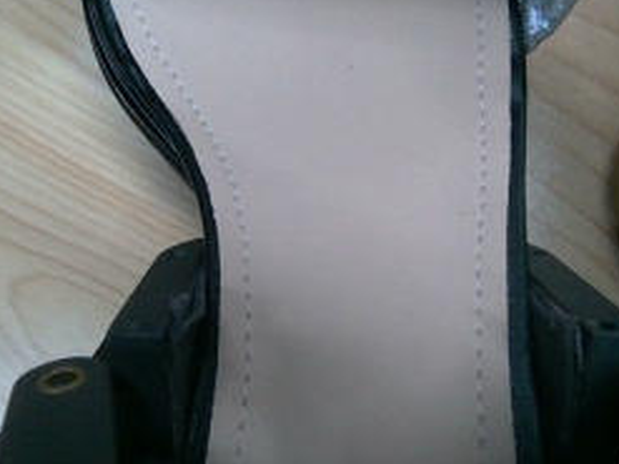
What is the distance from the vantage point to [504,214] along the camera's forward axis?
79 mm

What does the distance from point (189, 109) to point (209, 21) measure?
0.014 m

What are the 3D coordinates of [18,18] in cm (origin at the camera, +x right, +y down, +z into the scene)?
(-8.0, -5.9, 15.0)

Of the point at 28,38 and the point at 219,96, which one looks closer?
the point at 219,96

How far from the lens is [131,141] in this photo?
0.142 metres

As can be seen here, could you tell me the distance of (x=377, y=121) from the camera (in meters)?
0.081

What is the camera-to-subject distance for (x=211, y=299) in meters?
0.076

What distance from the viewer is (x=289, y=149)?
0.080 metres

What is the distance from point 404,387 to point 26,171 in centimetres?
11.9

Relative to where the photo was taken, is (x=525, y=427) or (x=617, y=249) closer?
(x=525, y=427)

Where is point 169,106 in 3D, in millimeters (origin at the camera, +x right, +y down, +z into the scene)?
(-21, -18, 81)

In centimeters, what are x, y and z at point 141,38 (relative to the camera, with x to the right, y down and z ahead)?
(-2.5, -2.9, 8.3)

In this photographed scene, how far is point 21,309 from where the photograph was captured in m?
0.138

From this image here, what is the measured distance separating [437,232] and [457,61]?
27 mm

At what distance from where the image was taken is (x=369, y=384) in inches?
2.83

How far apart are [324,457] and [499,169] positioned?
0.047 m

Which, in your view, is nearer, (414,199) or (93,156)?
(414,199)

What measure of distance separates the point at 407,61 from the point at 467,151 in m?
0.016

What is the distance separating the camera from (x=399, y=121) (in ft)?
0.266

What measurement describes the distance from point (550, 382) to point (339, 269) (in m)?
0.032

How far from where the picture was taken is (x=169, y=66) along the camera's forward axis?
82 mm
